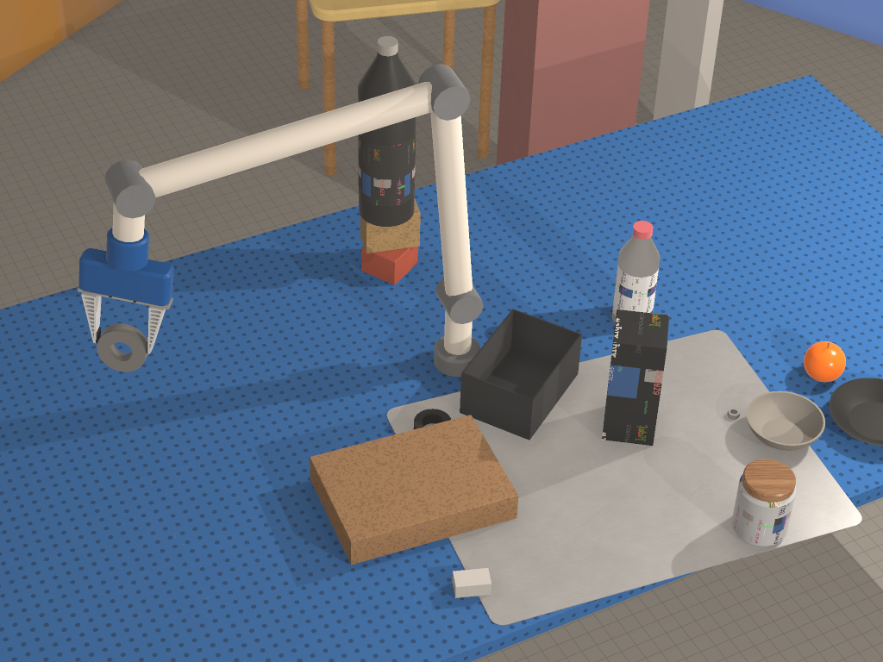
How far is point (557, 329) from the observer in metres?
2.740

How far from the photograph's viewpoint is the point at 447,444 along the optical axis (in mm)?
2588

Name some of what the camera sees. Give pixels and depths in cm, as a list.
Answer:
- bottle (637, 271): 277.9 cm
- bin (520, 373): 277.0 cm

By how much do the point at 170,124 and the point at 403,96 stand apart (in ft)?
7.309

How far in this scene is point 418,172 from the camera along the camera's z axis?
14.509 feet

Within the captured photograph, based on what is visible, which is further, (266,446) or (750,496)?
(266,446)

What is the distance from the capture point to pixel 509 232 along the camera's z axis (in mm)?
3037

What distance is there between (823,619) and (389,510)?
1237 millimetres

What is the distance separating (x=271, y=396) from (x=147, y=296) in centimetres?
34.4

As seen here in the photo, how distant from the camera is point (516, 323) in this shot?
2774 mm

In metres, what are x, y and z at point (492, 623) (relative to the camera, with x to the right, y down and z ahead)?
(0.068, 0.387, 2.407)

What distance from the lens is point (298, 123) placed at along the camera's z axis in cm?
239.9

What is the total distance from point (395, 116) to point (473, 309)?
384 millimetres

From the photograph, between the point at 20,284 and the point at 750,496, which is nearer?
the point at 750,496

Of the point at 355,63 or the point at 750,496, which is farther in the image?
the point at 355,63

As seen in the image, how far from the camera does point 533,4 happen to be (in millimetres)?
3671

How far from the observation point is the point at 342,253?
9.788ft

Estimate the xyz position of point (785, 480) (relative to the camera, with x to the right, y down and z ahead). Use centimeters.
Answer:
(46.8, 20.3, 247.4)
